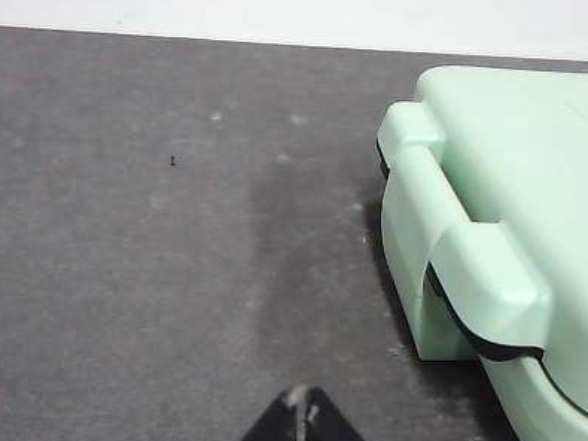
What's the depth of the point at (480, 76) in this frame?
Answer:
37.8 cm.
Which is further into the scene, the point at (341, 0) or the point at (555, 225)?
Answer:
The point at (341, 0).
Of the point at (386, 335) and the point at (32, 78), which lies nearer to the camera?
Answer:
The point at (386, 335).
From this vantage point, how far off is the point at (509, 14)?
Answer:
70.7 cm.
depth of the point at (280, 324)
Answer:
31.8 cm.
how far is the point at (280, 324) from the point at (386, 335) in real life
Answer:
5.0 cm.
